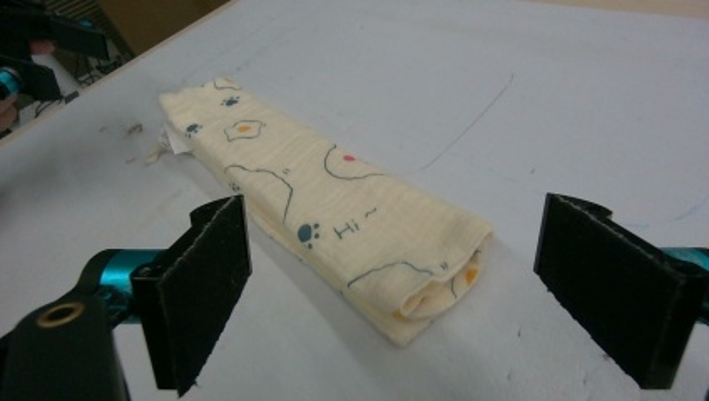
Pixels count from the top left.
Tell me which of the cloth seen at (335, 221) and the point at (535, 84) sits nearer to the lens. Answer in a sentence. In this photo, of the cloth seen at (335, 221) and the point at (535, 84), the one closer to the camera is the cloth seen at (335, 221).
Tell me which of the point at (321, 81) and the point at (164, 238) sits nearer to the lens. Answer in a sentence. In this photo, of the point at (321, 81) and the point at (164, 238), the one closer to the camera is the point at (164, 238).
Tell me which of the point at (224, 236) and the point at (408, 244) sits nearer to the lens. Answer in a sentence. In this photo, of the point at (224, 236) and the point at (408, 244), the one closer to the camera is the point at (224, 236).
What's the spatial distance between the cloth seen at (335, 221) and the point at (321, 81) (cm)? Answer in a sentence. Taking depth into account, the cloth seen at (335, 221) and the point at (321, 81) are 19.3cm apart.
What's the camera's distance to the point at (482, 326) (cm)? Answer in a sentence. From the lens, the point at (482, 326) is about 16.7cm away.
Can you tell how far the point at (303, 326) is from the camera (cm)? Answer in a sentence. The z-distance from the camera to the point at (303, 326) is 19.0cm.
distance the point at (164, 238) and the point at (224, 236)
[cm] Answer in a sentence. The 3D distance between the point at (164, 238) and the point at (224, 236) comes to 20.3cm.
